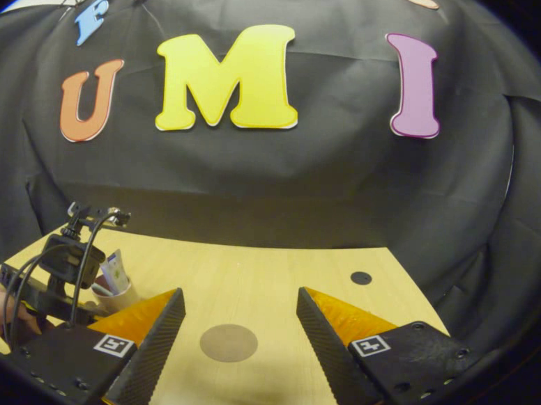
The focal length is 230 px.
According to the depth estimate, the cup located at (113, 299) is twenty-five centimetres from the camera.
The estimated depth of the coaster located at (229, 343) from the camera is twenty-eight centimetres.
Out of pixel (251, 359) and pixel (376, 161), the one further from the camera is pixel (376, 161).
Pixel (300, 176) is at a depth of forty-nine centimetres.
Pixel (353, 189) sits fifty centimetres from the camera.
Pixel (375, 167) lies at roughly forty-seven centimetres from the camera.
